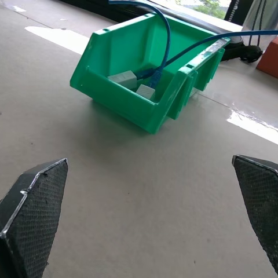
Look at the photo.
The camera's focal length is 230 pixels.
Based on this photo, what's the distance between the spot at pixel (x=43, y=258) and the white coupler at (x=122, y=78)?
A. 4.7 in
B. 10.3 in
B. 10.3 in
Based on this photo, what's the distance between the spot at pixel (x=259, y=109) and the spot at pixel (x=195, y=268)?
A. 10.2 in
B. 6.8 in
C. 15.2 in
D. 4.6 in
A. 10.2 in
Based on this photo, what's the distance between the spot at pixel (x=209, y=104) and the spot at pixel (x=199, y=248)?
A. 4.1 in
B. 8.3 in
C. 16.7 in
B. 8.3 in
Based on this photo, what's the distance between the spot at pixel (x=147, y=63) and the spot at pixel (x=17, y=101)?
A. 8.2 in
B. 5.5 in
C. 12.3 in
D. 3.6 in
A. 8.2 in
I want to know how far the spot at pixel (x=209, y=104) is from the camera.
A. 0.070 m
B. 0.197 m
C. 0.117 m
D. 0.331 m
D. 0.331 m
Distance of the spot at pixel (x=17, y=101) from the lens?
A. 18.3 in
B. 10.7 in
B. 10.7 in
